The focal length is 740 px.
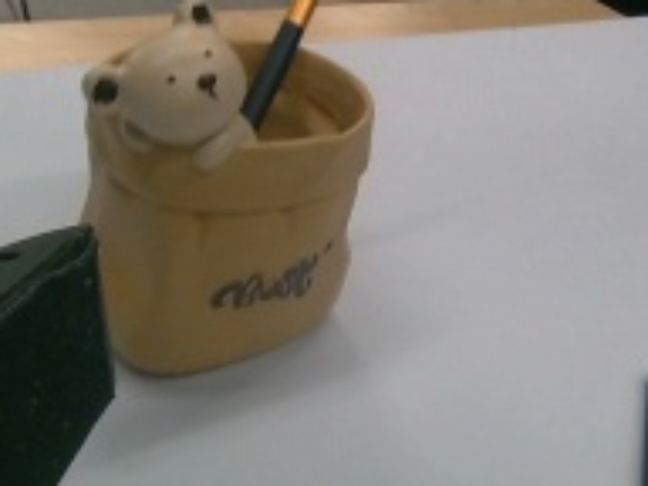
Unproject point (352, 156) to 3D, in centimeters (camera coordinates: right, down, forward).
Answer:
(0.8, -2.4, 20.3)

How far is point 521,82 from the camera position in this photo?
0.437 metres

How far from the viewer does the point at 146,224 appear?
7.52 inches

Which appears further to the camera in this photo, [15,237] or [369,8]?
[369,8]

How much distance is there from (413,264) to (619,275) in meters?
0.089

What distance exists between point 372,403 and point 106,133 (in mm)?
108

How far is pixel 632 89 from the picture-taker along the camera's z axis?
18.04 inches

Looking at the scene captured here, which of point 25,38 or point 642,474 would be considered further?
point 25,38

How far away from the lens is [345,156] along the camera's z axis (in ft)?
0.655

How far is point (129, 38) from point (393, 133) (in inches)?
7.13

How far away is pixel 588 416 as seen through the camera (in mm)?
230

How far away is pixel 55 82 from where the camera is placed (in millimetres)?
347

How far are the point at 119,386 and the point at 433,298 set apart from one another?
0.368 feet

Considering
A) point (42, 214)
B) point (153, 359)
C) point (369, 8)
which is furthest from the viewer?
point (369, 8)

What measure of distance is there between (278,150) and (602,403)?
0.138m

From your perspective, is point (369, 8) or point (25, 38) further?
point (369, 8)

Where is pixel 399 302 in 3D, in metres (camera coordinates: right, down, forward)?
(0.028, 0.021, 0.262)

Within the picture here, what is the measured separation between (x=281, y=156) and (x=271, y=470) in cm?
8.4

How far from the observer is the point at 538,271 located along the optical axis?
0.943ft

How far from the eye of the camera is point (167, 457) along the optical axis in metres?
0.199

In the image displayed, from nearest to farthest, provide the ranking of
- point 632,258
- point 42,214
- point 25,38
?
point 42,214
point 632,258
point 25,38

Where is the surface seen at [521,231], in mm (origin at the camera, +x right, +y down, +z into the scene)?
(85, -5, 309)

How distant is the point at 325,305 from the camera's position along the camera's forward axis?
0.235m
